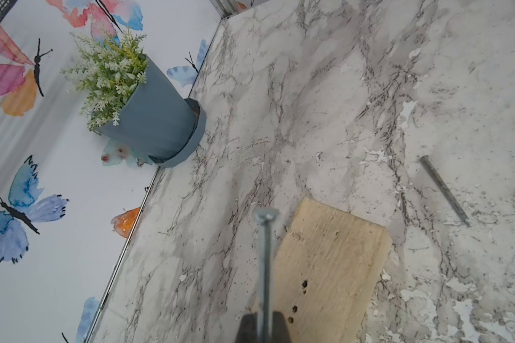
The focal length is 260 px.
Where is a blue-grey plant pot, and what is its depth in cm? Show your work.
Location: (150, 121)
Edges: (129, 99), (196, 148)
Span in pixels = sqrt((196 - 129)^2 + (148 - 99)^2) = 83 px
Physical span ≈ 12.1 cm
Depth = focal length * physical span / span in pixels = 260 * 12.1 / 83 = 37.9 cm
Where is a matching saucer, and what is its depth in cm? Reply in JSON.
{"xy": [190, 145], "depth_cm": 43.1}
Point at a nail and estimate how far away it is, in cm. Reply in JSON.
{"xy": [266, 262], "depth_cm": 8.2}
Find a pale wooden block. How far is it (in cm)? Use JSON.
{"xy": [331, 262], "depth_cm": 21.8}
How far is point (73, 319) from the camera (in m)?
0.423
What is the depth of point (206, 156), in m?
0.422
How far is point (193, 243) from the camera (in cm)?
36.0
